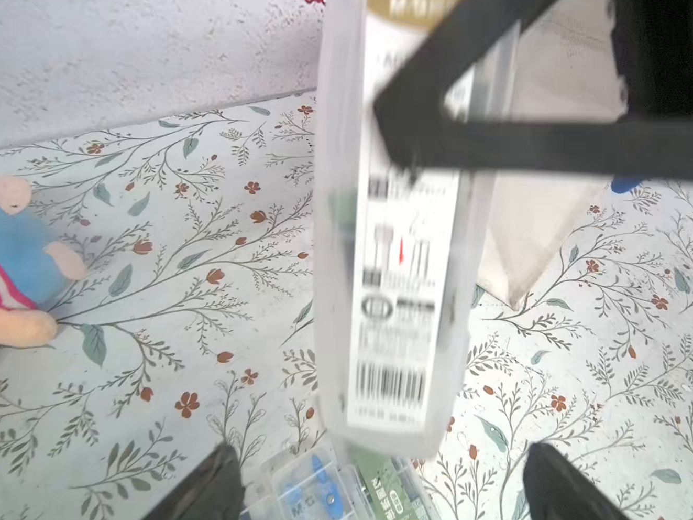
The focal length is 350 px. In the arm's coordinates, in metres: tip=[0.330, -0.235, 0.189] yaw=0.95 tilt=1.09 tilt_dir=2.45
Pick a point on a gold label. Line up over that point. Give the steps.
Gold label: pixel (413, 0)
Spot straight below the gripper: (362, 500)
Offset right in the image ≈ -0.006 m (measured in the arm's xy plane; from this camera angle, the point appears right of the landing spot)
Offset up in the image ≈ 0.067 m
Image right, in the arm's axes = (cos(yaw), sin(yaw)) = (cos(0.95), sin(0.95)) = (0.582, 0.813)
Image up, in the arm's axes = (-sin(yaw), cos(yaw)) = (-0.813, 0.582)
Move = offset right · image right + offset up · image up = -0.006 · (0.582, 0.813) + 0.067 · (-0.813, 0.582) = (-0.058, 0.034) m
New position = tip + move = (0.330, -0.235) + (-0.058, 0.034) = (0.272, -0.201) m
Length of the move = √((-0.058)² + 0.034²) = 0.067 m
Lined up to begin with (within 0.02 m)? 0.067 ≥ 0.02, so no
